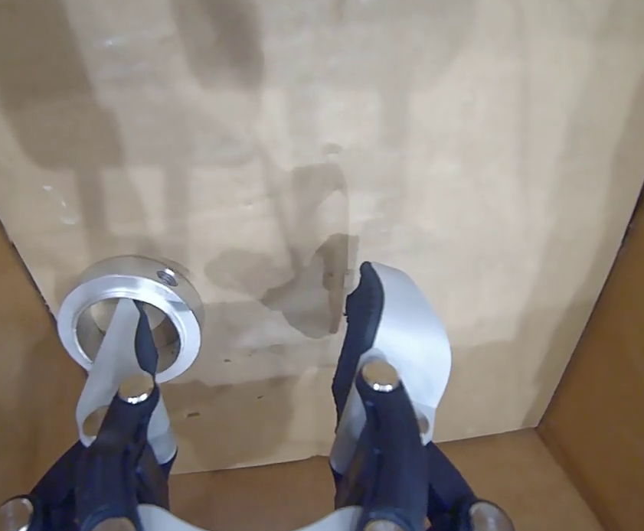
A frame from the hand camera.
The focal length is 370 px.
> What's the depth of the spot at pixel 449,263 in this frame? Give it in meters. Round it.
about 0.14 m
> depth from camera for the spot at pixel 17,343
Give it in meters. Round it.
about 0.10 m
> Camera distance of the spot at pixel 79,125? Give it in meters. Round it.
about 0.09 m
> From the camera's point of view, how much farther is the spot at pixel 194,425 than the spot at pixel 311,3? Give it in meters. Round it.
about 0.07 m
> What distance is the spot at pixel 183,131 from the camera at? Give it in meters. Round it.
about 0.10 m
> Give me the range from the camera to the spot at pixel 254,421. Give it in meters. Round it.
about 0.17 m
> Let me check the distance from the spot at pixel 183,131 to the spot at pixel 79,125. Give it in meters. Round it.
about 0.03 m
